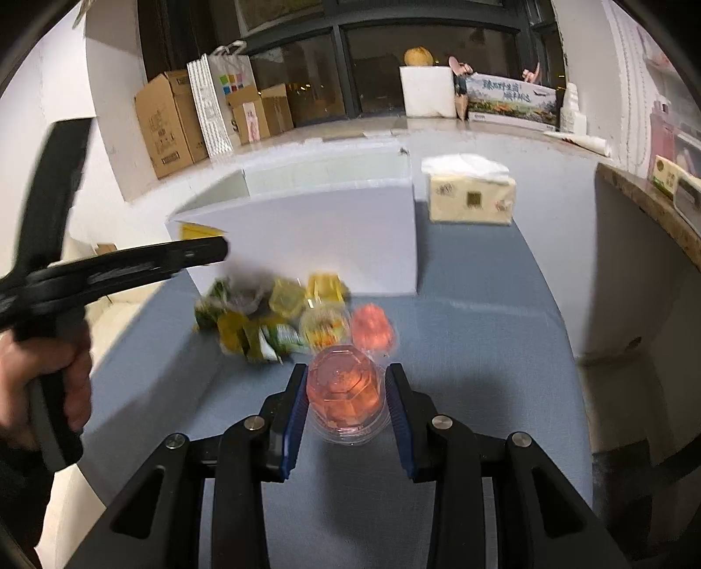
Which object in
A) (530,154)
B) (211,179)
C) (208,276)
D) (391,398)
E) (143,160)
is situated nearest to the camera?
(391,398)

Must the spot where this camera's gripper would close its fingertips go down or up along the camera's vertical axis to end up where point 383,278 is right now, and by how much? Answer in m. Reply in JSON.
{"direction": "up", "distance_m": 0.061}

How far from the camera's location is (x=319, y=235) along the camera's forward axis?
9.51 inches

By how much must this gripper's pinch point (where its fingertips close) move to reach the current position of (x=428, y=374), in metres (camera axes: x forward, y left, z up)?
(0.074, -0.065, -0.020)

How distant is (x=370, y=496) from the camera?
140 mm

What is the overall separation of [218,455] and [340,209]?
20.3 cm

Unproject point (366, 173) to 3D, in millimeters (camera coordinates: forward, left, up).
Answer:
(379, -32, 199)

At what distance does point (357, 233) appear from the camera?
23.4cm

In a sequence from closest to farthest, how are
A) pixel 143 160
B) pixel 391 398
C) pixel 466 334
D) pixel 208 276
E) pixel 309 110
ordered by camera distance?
pixel 391 398 → pixel 466 334 → pixel 208 276 → pixel 143 160 → pixel 309 110

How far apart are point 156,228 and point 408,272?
0.88 meters

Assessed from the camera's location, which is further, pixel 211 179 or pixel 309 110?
pixel 309 110

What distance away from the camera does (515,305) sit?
0.24 m

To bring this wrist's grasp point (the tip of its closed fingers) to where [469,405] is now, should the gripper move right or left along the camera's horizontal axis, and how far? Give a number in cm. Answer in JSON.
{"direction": "right", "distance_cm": 9.1}

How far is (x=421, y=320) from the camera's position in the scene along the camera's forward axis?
246mm

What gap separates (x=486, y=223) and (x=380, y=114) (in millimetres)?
767

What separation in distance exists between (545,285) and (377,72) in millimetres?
974

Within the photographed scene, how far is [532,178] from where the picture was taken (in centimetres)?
40.9

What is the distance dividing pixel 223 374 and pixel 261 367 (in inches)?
1.63

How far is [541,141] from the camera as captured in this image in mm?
358

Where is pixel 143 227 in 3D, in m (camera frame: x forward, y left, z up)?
(0.734, 0.722, 0.267)

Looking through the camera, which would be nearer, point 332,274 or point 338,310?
point 338,310

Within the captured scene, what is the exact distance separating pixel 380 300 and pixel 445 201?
0.20m

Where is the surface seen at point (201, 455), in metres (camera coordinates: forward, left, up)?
(0.065, 0.045, -0.048)

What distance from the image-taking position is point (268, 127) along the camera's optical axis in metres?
0.74

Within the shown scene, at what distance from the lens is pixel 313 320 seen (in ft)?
0.73

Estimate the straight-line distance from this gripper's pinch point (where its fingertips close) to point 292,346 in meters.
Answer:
0.11
